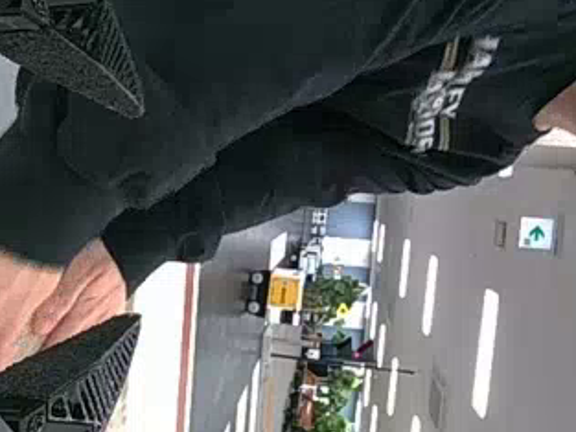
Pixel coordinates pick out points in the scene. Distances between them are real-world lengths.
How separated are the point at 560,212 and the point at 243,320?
3.605 metres

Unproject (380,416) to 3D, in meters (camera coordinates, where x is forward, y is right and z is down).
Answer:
(8.438, 1.966, 4.288)

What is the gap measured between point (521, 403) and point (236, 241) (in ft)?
9.975

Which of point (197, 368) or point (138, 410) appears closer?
point (138, 410)

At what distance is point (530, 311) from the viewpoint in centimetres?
322.4

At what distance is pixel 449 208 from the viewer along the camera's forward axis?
19.107 ft

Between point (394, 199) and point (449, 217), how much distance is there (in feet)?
10.457

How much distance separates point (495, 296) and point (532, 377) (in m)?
0.963

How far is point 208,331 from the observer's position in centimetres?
359.3

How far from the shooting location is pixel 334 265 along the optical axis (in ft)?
32.692

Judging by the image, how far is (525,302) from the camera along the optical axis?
3.328m

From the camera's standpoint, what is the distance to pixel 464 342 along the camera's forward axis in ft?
15.424

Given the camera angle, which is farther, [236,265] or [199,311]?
[236,265]

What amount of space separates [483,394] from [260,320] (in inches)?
128.96

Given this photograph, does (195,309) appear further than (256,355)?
No

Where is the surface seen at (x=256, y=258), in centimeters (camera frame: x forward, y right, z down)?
(565.2, -43.8, 59.6)

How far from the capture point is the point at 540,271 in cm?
312.6

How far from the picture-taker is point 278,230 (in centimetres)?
743.3

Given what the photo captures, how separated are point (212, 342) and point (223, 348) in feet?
1.505

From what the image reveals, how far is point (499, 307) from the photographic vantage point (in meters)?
3.812

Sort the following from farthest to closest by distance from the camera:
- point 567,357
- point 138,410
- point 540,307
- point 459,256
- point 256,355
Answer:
point 256,355
point 459,256
point 540,307
point 567,357
point 138,410

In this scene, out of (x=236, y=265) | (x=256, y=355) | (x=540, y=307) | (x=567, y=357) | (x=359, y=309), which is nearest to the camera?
(x=567, y=357)

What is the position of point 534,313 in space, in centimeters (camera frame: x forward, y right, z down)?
(315.8, 200.2, 79.3)
